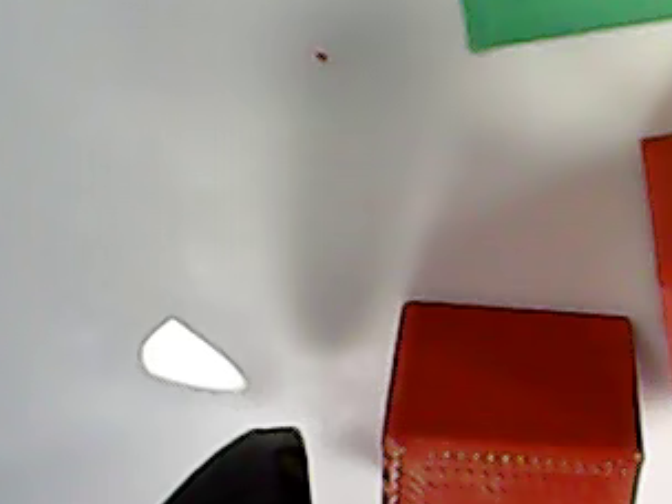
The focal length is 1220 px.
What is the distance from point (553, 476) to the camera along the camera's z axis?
0.10 meters

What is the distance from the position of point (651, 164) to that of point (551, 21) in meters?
0.03

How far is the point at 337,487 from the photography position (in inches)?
4.73

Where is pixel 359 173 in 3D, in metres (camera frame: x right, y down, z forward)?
(0.002, -0.007, 0.104)

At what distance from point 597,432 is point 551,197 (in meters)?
0.02

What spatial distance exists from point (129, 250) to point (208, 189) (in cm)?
1.0

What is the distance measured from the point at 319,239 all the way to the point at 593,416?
0.03 metres

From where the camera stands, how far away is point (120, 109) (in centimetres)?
10.4

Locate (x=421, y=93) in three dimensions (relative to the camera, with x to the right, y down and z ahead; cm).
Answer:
(0.7, -1.3, 10.1)

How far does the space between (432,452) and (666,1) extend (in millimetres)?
42

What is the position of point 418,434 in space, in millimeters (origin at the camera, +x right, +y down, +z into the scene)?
(7, 15, 98)

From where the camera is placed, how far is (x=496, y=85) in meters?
0.10

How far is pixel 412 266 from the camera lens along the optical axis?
0.353ft

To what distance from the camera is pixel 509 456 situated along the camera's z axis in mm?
98

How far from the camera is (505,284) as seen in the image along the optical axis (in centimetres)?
10.8

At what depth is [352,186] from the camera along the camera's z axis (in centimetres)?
10.5

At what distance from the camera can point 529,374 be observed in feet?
0.34
